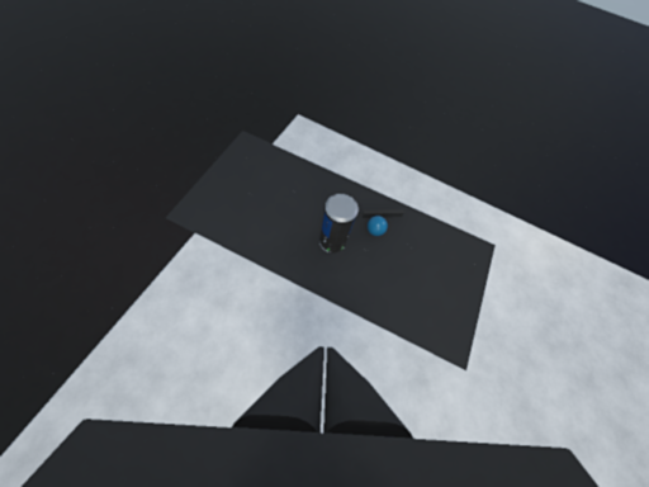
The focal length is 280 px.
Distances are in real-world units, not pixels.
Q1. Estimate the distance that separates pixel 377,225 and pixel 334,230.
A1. 0.121 metres

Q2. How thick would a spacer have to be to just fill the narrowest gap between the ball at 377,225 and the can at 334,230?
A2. 0.049 metres

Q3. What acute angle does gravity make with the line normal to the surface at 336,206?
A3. 1 degree

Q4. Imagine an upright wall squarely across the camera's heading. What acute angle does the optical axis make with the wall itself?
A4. 25 degrees

